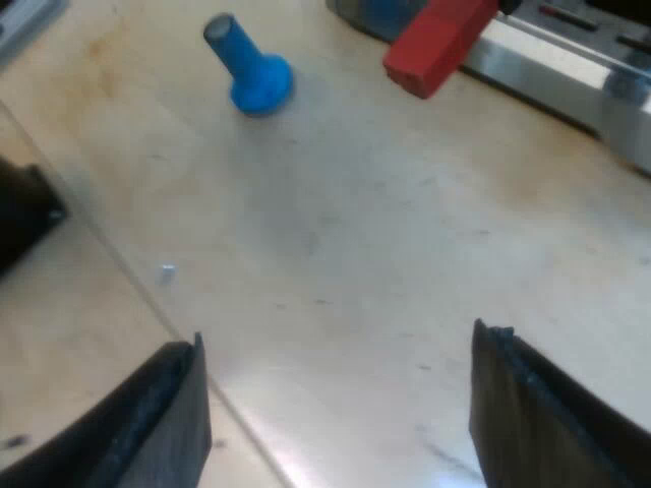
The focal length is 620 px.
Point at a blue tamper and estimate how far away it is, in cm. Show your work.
Pixel: (262, 80)
Edges: (205, 28), (281, 104)
Size in the image = √((281 − 205)² + (104 − 28)²) = 107 px
Actual size ≈ 7.3 cm
Distance = focal length × actual size ÷ size in the image = 620 × 7.3 ÷ 107 = 42.3 cm
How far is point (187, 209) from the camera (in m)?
0.458
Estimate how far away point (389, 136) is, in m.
0.418
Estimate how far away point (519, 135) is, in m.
0.381
